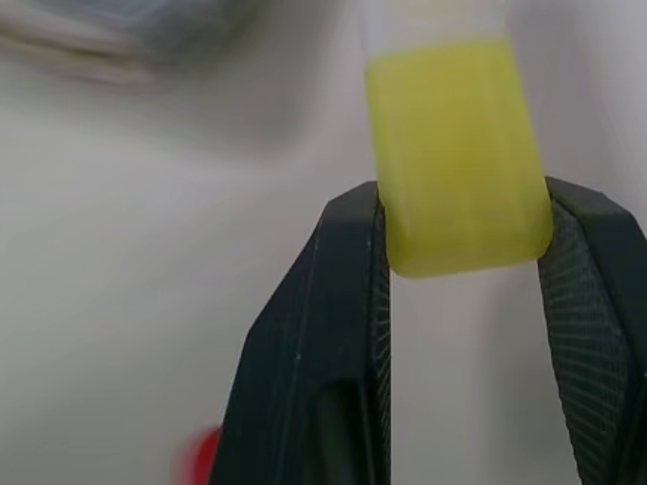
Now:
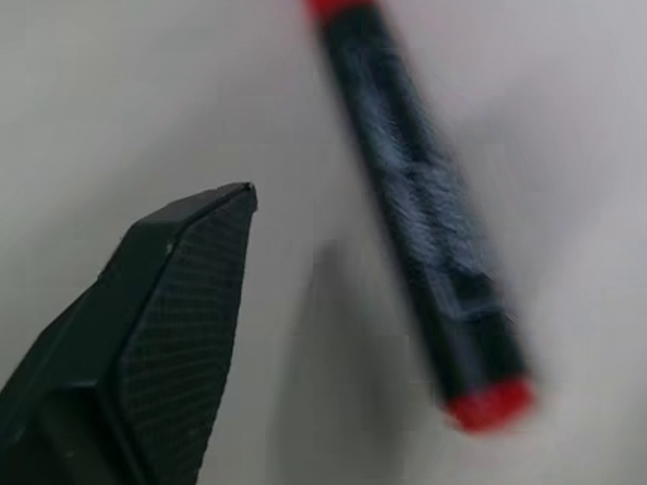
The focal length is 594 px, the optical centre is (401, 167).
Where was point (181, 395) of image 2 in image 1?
on the gripper
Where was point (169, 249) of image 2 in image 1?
on the gripper
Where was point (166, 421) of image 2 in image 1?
on the gripper
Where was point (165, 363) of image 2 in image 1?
on the gripper
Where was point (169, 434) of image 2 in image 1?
on the gripper
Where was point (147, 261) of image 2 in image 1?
on the gripper
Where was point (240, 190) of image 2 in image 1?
on the gripper
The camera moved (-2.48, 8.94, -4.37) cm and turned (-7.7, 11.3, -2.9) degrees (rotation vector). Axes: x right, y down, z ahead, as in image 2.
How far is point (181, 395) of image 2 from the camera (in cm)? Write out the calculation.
Match in image 1: it moves with the camera, so can't triangulate
Depth by eye: about 7.0 cm
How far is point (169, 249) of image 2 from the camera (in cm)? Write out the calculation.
Match in image 1: it moves with the camera, so can't triangulate
Depth by eye: about 6.9 cm
